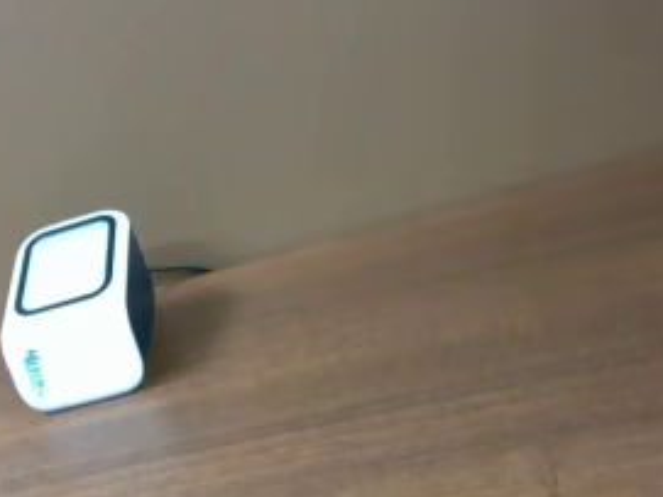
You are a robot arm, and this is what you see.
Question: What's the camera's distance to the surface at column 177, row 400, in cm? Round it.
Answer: About 48 centimeters.

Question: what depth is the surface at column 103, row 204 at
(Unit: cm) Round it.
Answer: About 61 centimeters.

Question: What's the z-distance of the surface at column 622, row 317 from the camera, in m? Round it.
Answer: About 0.44 meters.

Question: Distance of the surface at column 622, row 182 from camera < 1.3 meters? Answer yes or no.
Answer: Yes.

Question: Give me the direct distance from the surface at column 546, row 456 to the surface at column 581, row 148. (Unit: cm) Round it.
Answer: About 32 centimeters.

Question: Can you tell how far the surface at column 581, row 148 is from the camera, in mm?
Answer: About 620 millimeters.

